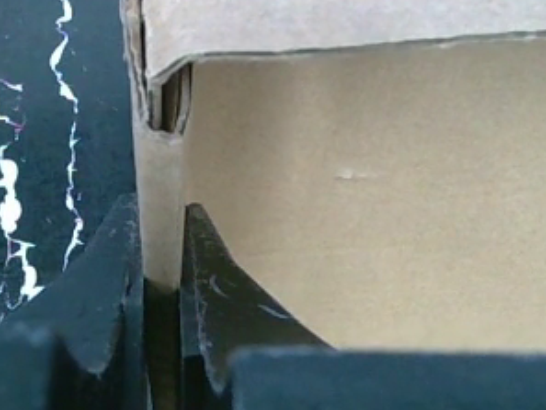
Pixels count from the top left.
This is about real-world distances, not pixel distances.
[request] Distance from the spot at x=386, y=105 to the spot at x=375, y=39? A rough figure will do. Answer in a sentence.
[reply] The 3D distance between the spot at x=375, y=39 and the spot at x=386, y=105 comes to 0.07 m.
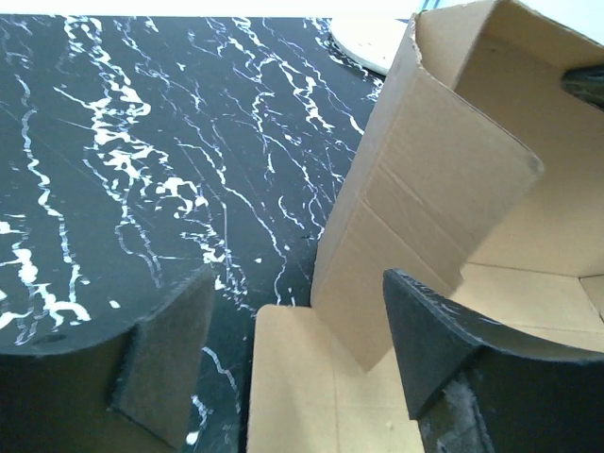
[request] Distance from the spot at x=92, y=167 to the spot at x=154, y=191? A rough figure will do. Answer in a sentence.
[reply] The 3D distance between the spot at x=154, y=191 and the spot at x=92, y=167 comes to 0.06 m.
